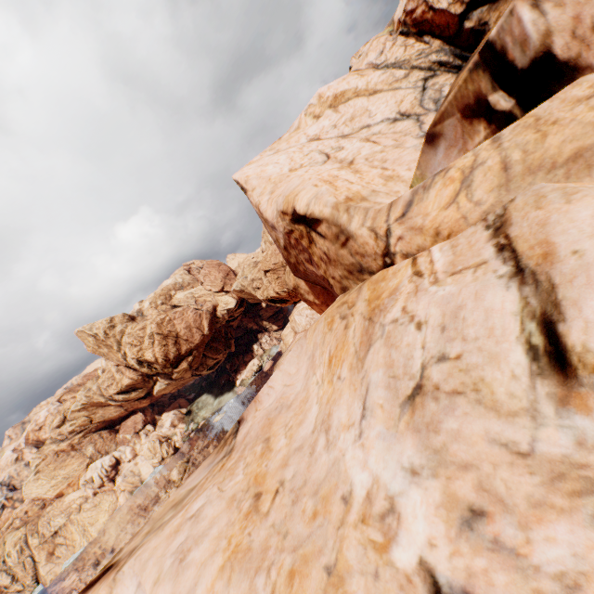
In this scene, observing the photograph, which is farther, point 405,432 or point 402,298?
point 402,298

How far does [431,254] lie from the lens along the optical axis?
6.95 meters

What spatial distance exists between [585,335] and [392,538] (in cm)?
360

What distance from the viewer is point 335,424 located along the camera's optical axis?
6355mm

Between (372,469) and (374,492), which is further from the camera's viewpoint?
(372,469)

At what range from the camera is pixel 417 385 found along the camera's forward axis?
4.98m

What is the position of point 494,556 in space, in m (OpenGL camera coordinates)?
(2.40, -3.16, -3.62)

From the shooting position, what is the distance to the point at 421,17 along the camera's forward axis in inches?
623

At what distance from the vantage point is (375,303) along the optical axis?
751cm

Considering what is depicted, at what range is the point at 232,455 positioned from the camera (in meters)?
8.74

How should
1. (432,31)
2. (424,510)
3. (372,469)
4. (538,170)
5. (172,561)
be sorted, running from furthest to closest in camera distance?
(432,31)
(172,561)
(538,170)
(372,469)
(424,510)

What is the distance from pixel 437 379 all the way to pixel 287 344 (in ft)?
213

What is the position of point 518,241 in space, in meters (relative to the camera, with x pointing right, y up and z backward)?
(3.60, 0.90, -4.82)

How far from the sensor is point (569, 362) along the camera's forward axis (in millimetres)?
3416

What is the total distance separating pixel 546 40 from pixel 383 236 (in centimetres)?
463

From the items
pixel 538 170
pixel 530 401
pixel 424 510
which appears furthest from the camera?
pixel 538 170

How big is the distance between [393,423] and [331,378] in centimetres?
259

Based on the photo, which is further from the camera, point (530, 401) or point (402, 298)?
point (402, 298)

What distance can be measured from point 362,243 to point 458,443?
19.2 feet

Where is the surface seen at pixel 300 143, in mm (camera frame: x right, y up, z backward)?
(181, 8542, -16516)

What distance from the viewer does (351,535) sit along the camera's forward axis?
4.43m

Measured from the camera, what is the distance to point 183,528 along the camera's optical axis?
22.9 feet

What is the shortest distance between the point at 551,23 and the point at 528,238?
4264 millimetres
